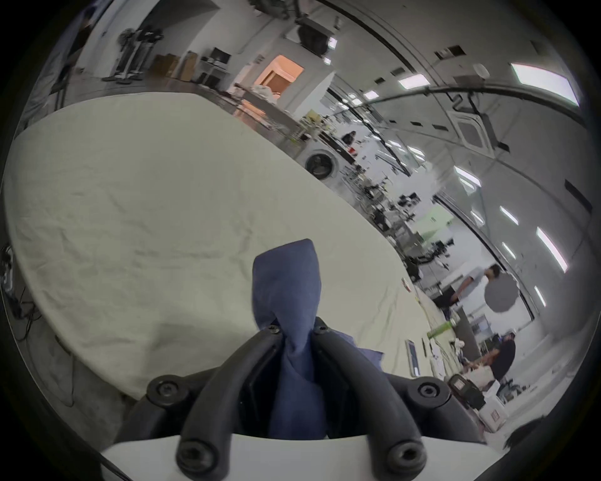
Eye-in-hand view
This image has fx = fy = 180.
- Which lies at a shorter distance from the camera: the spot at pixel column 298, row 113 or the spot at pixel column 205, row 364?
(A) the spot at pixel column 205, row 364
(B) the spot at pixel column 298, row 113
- A
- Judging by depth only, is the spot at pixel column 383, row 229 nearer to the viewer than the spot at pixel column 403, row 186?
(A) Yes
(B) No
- A
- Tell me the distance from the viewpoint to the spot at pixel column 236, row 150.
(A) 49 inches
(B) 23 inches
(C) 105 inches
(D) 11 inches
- B
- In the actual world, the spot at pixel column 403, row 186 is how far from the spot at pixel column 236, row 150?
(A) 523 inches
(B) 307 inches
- B
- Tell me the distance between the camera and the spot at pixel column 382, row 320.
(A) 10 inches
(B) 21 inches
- B
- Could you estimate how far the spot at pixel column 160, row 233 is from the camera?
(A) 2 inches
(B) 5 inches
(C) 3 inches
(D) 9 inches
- D
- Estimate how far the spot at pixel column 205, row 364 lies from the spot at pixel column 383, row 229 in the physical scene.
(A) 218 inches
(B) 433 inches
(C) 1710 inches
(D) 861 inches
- A
